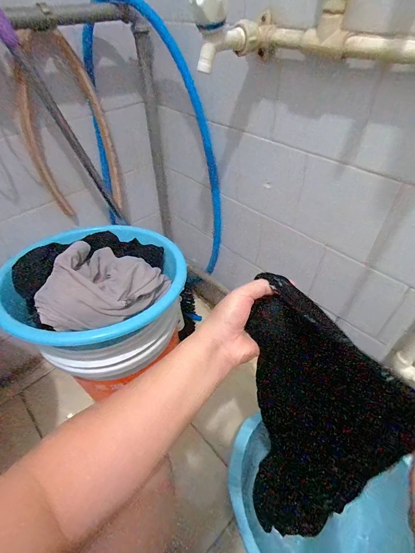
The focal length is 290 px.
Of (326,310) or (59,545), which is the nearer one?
(59,545)

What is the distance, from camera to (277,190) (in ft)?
1.905

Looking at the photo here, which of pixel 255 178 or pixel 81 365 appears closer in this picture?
pixel 81 365

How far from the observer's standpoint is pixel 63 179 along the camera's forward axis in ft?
2.301

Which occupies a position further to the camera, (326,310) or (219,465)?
(219,465)

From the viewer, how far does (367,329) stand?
0.562 meters

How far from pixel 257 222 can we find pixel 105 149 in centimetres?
39.4

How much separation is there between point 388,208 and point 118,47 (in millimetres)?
622

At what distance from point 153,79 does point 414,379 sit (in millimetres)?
776

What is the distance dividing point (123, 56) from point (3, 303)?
0.571 metres

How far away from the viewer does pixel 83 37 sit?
1.862 ft

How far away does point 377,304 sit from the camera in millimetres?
526

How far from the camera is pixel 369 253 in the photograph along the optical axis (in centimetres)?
49.2

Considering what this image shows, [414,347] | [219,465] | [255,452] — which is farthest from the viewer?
[219,465]

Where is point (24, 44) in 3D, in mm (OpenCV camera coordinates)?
(-305, -387, 486)

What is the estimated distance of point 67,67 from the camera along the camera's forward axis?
57.0 cm

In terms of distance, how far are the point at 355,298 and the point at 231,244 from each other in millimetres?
316

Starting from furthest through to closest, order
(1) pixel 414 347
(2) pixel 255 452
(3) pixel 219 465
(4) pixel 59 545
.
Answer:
(3) pixel 219 465
(2) pixel 255 452
(1) pixel 414 347
(4) pixel 59 545

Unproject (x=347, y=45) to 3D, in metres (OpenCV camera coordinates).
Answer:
(0.162, -0.268, 0.339)

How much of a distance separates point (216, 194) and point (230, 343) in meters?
0.467

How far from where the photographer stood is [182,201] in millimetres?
843

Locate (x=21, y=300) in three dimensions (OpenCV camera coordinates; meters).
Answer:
(-0.357, 0.047, 0.560)

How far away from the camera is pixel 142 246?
0.668 metres
